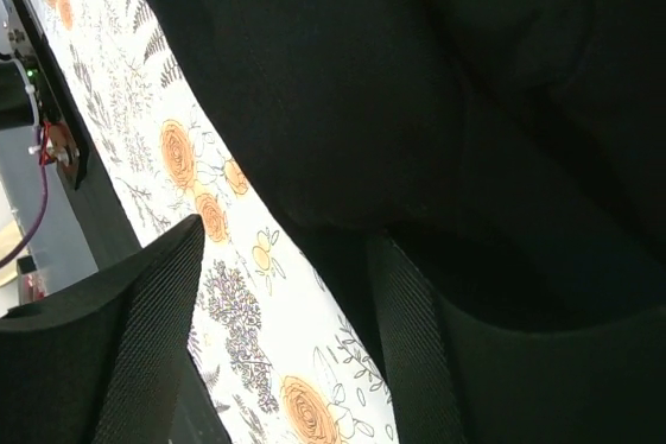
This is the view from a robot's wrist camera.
The side offset from the fingertips to the floral cover near 290,375 works out to 0.2 centimeters right.
